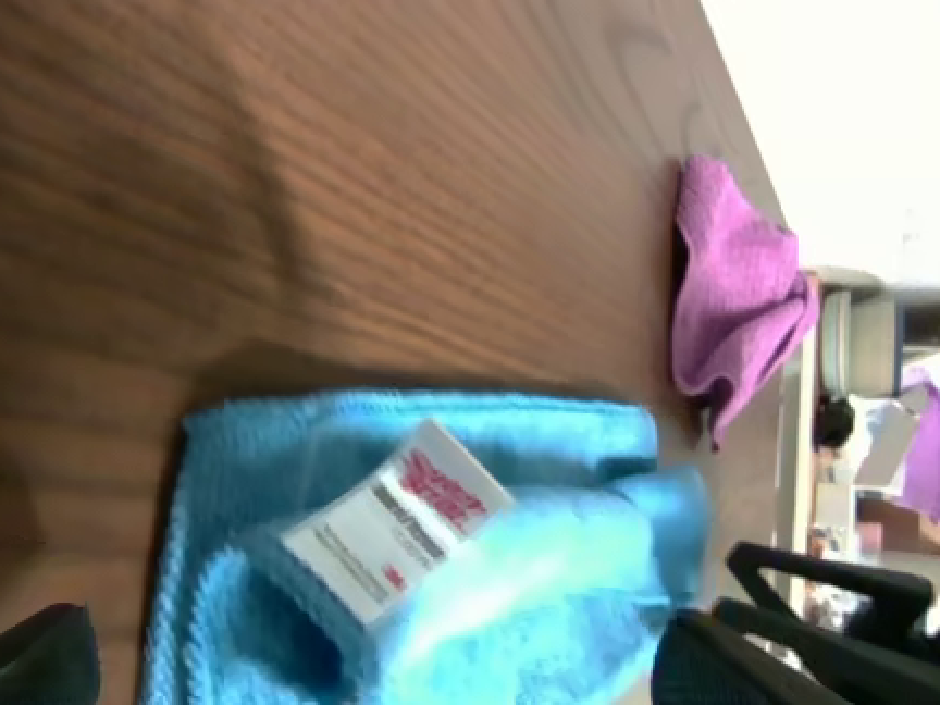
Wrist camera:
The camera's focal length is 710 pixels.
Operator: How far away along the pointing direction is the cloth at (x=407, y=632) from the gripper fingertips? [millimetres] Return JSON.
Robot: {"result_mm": 17}
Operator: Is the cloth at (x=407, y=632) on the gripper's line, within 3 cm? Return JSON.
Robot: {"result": true}
